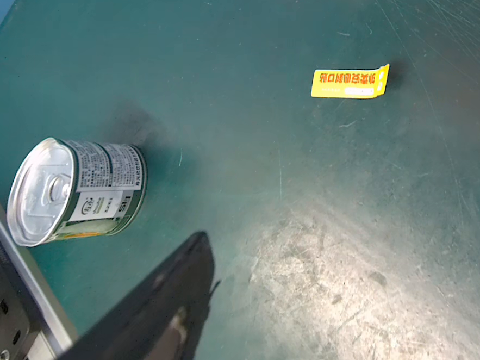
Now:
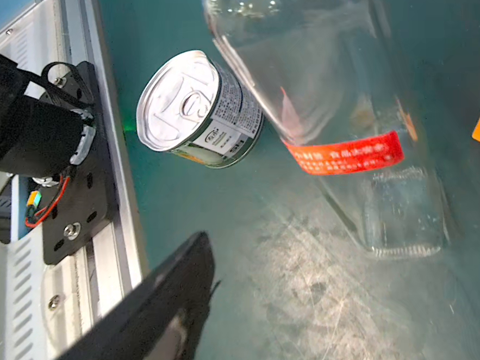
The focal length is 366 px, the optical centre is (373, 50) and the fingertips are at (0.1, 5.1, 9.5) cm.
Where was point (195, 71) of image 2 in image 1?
[51, 158]
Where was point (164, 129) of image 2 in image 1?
[40, 223]
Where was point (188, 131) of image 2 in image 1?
[60, 213]
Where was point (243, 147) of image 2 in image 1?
[133, 201]
